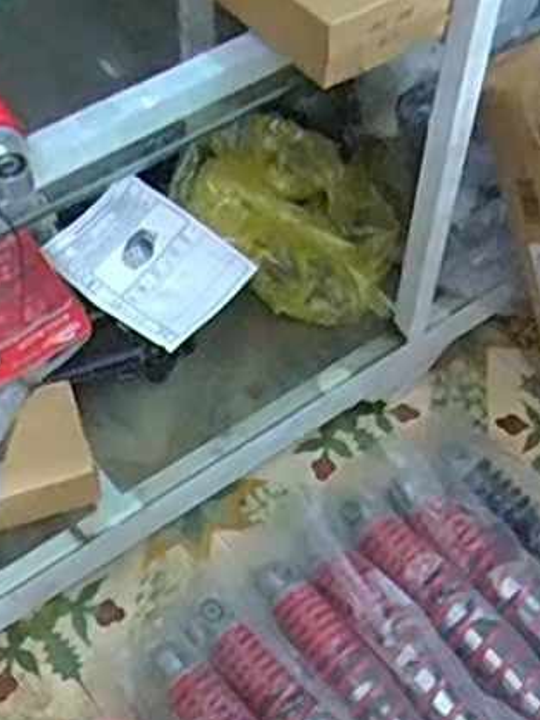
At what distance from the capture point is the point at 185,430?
108.3 centimetres

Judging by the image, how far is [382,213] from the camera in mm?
1083

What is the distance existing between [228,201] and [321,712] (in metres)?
0.52

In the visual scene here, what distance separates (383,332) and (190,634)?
365 millimetres

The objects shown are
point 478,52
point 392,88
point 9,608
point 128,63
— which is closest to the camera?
point 478,52

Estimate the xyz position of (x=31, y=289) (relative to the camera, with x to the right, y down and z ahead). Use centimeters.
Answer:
(-22.6, -6.7, 94.3)

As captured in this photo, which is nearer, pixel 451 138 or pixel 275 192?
pixel 451 138

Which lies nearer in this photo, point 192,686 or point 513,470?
point 192,686

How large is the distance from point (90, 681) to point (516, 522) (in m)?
0.44

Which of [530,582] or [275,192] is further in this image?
[275,192]

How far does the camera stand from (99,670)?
0.92 m

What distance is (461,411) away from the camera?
1109 mm

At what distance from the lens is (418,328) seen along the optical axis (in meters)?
1.08

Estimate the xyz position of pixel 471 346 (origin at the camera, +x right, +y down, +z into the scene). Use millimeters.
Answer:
(231, -15, 1178)

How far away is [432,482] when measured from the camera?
99.1 cm

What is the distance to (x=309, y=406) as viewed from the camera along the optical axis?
1.02m

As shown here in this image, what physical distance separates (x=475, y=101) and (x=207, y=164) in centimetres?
31.1

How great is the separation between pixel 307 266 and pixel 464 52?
12.67 inches

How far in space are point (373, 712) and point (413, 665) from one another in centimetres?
5.4

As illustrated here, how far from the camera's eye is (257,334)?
1.10 metres

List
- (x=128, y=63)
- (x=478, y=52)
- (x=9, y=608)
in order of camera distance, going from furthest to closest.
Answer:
1. (x=128, y=63)
2. (x=9, y=608)
3. (x=478, y=52)

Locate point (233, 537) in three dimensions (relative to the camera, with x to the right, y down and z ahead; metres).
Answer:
(-0.037, 0.183, 1.027)

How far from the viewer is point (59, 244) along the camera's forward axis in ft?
3.43
